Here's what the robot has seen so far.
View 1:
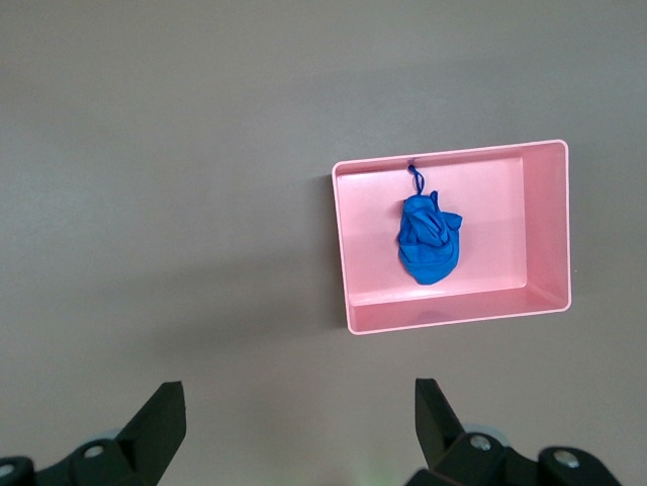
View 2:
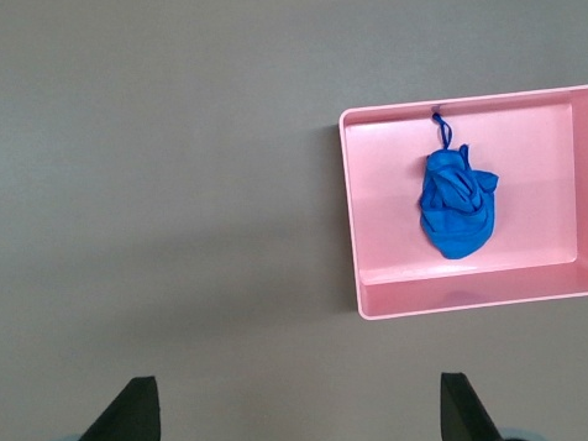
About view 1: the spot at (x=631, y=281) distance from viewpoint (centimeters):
64.4
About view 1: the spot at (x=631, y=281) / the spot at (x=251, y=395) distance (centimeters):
66.4
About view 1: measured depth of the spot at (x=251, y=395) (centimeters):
66.2
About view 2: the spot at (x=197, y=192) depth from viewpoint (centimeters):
63.1
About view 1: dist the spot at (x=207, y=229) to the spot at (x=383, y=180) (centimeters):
28.7
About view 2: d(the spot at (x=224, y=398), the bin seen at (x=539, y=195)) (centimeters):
51.0
